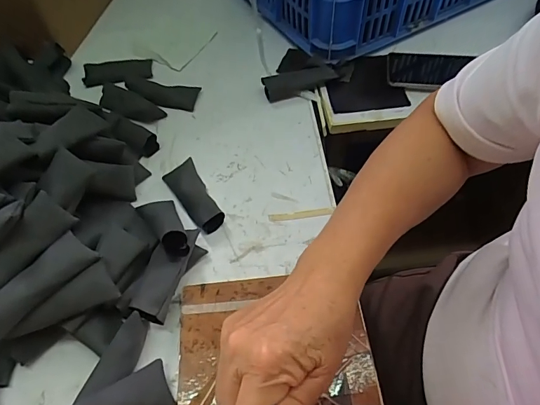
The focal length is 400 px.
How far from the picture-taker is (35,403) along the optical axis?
36.9 cm

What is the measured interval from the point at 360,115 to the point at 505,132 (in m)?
0.28

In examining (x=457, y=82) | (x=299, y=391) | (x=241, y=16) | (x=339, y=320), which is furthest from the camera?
(x=241, y=16)

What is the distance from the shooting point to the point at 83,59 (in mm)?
656

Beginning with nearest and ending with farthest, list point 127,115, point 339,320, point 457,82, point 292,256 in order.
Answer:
point 339,320 → point 457,82 → point 292,256 → point 127,115

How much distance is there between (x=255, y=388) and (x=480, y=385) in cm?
21.6

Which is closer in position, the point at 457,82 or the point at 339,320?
the point at 339,320

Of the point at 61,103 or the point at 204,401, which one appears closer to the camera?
the point at 204,401

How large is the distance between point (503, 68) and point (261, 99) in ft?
1.17

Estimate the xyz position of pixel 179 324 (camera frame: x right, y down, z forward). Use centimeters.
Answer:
(-9.2, 12.4, 39.9)

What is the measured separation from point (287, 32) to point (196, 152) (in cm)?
26.3

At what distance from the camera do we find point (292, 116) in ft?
1.83

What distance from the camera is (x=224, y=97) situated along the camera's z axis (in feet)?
1.93

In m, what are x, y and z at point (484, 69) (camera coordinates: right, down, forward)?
(0.162, -0.101, 0.298)

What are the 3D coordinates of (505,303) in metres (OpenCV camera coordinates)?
(0.192, 0.082, 0.322)

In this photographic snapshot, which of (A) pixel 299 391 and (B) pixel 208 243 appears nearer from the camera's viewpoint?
(A) pixel 299 391

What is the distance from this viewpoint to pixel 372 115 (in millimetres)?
541

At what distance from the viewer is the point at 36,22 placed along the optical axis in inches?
23.33

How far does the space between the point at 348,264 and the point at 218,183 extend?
0.28m

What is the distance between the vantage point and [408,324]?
425 mm

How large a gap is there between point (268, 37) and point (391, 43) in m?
0.20

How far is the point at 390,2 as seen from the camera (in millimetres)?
562

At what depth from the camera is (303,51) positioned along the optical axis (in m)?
0.61
